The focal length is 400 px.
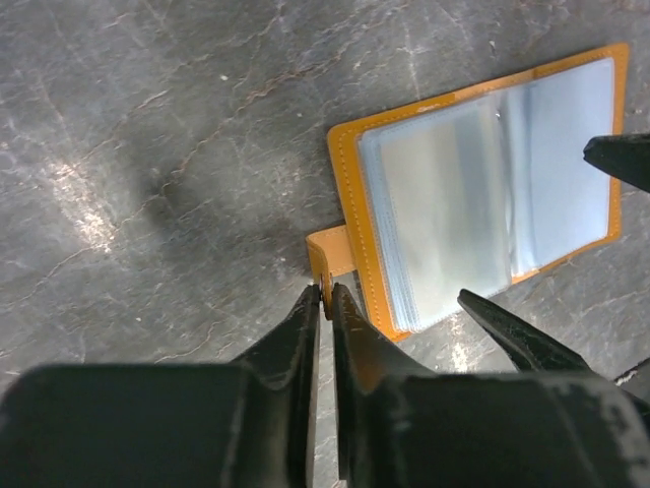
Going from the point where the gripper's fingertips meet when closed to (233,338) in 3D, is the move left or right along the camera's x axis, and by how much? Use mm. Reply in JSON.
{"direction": "left", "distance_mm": 38}

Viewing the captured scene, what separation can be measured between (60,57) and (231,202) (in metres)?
0.07

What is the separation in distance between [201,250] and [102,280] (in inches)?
1.38

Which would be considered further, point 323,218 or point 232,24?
point 323,218

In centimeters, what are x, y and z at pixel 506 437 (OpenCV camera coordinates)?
(1.3, 1.5, 3.0)

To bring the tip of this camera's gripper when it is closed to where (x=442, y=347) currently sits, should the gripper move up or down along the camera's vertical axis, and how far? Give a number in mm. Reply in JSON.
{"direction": "down", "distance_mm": 34}

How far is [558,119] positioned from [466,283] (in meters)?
0.09

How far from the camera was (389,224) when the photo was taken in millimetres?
168

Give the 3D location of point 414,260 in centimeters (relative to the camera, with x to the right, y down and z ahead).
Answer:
(3.7, 0.7, 17.8)

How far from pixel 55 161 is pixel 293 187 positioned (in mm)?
78

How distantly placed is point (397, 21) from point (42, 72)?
0.12 m

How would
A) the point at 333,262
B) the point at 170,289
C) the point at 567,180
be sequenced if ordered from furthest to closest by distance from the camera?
1. the point at 567,180
2. the point at 333,262
3. the point at 170,289

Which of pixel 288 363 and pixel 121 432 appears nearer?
pixel 121 432

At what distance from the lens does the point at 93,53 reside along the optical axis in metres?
0.12

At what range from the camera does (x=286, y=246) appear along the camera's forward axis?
0.528 feet

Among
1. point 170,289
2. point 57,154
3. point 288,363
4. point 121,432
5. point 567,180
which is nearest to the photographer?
point 121,432

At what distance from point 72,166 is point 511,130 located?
0.18 m

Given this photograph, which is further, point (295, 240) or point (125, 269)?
point (295, 240)

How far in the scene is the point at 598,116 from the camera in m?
0.20

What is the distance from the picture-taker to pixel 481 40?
0.549 feet

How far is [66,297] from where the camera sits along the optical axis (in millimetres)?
136

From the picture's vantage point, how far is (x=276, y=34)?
13.7cm

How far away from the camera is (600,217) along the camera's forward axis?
0.22m

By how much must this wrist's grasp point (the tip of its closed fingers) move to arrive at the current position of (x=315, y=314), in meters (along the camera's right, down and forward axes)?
(-0.003, 0.001, -0.033)

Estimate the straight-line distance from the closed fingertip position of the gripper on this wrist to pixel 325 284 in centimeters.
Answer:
0.6

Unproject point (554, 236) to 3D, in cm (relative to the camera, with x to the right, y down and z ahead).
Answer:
(11.7, -0.5, 20.7)

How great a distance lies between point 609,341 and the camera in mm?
271
